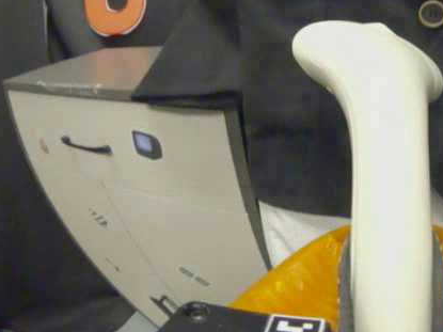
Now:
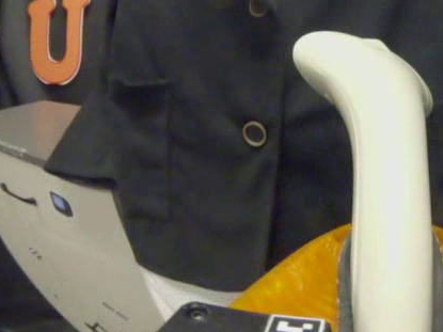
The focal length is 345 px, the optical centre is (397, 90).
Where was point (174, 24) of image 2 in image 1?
out of view
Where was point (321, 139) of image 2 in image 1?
out of view
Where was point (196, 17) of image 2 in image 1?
out of view
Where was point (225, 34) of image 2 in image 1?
out of view
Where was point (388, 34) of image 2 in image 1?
out of view
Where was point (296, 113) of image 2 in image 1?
out of view
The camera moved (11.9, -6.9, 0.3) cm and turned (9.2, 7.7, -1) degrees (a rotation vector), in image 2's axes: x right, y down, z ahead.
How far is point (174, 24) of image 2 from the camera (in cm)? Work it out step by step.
Same point in image 1: out of view, so can't triangulate
Estimated depth ≈ 27.2 cm
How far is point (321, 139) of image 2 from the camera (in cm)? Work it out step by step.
Same point in image 1: out of view, so can't triangulate
Estimated depth ≈ 29.0 cm
